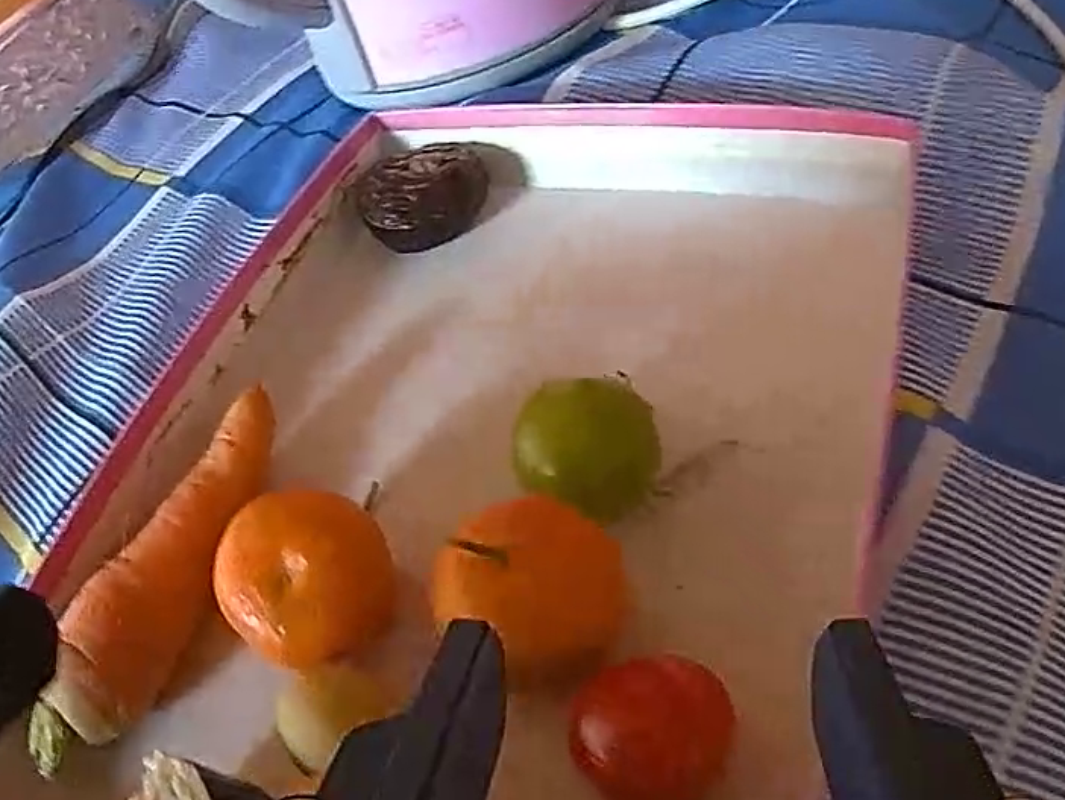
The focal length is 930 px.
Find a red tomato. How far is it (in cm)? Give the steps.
Location: (653, 727)
Opposite edges: (568, 733), (736, 733)
Size in pixels = 736 − 568 = 168 px
True size ≈ 3.1 cm
Depth = focal length × true size ÷ size in pixels = 930 × 3.1 ÷ 168 = 17.2 cm
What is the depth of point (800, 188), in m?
0.276
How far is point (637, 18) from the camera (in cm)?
37.6
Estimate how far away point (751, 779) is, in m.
0.172
